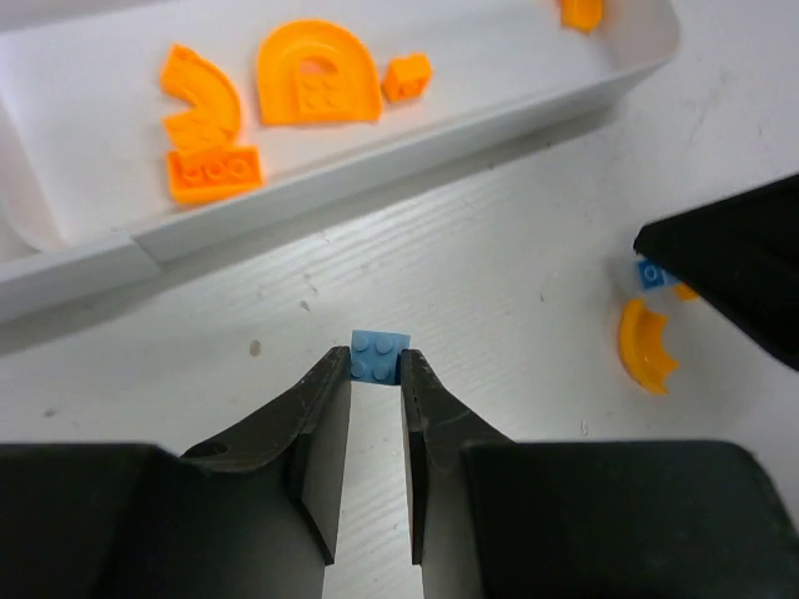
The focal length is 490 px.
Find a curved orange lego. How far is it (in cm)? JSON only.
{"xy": [315, 69], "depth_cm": 19.5}
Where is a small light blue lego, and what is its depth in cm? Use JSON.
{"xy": [376, 350], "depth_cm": 15.0}
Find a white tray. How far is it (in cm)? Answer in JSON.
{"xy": [93, 224], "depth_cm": 17.1}
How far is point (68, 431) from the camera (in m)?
0.164
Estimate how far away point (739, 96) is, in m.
0.265
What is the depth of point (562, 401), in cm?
21.3
